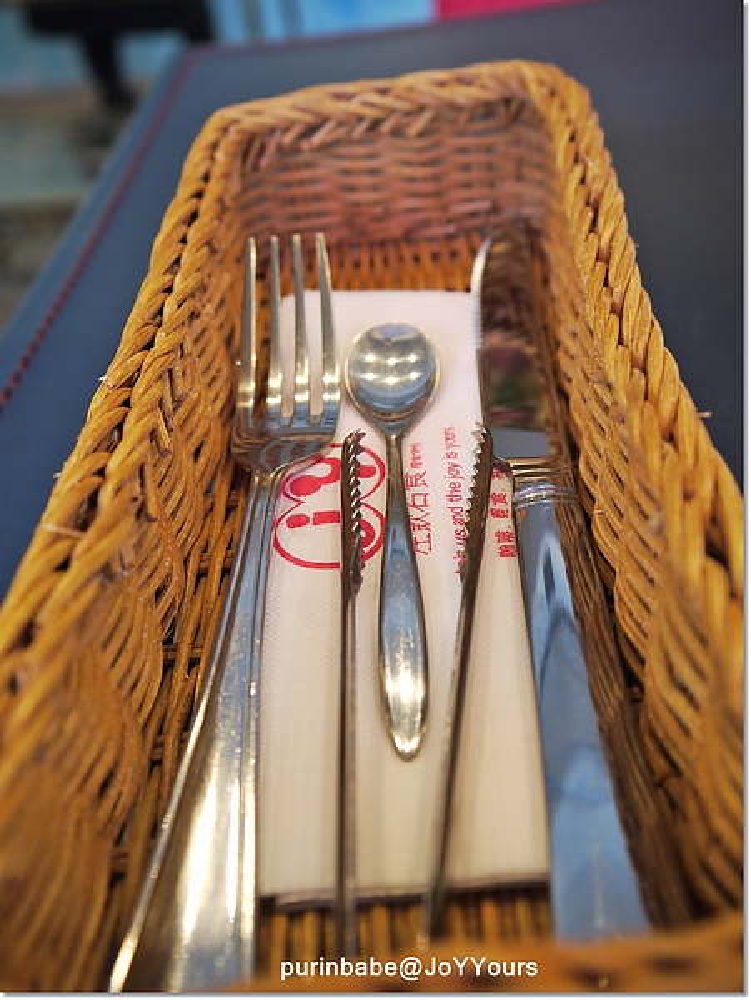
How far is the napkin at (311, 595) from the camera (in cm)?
22.7
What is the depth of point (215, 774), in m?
0.203
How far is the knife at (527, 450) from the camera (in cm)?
23.1
